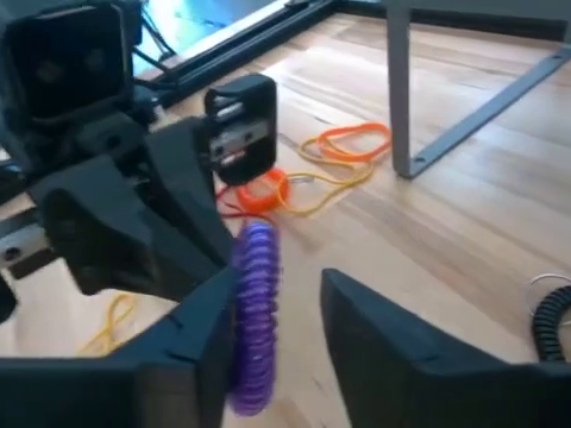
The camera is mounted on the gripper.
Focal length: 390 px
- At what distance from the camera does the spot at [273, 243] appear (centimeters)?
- About 9.6cm.
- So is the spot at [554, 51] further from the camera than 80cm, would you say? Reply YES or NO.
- NO
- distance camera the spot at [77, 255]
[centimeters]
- Around 14.2cm.
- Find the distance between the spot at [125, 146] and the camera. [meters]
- I'd say 0.159m.
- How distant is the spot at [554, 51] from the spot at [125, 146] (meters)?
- Around 0.382m.
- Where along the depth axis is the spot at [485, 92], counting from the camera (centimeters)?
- I'd say 34.6cm.
